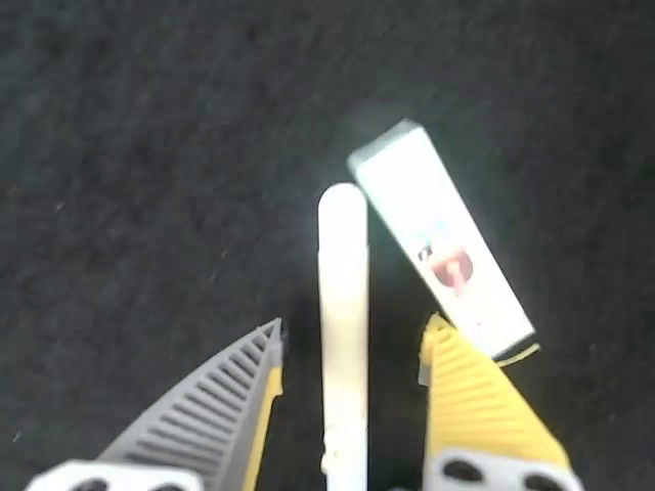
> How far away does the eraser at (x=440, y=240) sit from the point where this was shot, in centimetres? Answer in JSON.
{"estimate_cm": 13.3}
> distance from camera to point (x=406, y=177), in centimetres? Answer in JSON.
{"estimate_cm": 12.6}
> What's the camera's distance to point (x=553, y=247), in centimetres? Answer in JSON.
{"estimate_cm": 15.4}
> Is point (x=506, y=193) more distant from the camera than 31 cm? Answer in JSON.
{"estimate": false}
